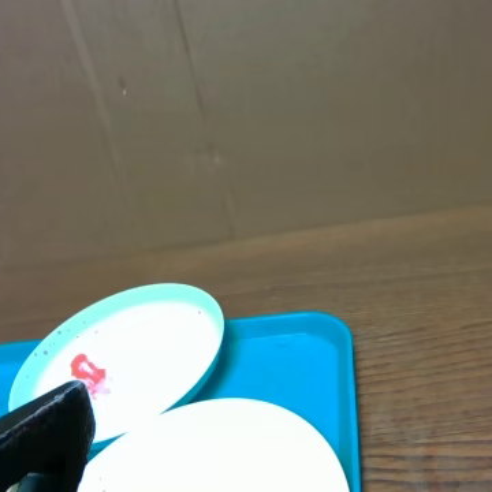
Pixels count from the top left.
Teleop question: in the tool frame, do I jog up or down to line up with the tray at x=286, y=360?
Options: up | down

down

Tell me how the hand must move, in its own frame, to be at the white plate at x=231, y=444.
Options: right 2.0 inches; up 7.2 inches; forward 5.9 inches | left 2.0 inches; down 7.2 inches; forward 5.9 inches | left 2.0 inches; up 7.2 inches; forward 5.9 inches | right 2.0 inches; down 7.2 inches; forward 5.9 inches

left 2.0 inches; down 7.2 inches; forward 5.9 inches

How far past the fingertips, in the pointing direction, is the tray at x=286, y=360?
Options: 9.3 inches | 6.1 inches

9.3 inches

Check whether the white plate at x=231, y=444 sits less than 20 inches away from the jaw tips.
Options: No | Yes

Yes

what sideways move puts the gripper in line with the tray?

left 0.6 inches

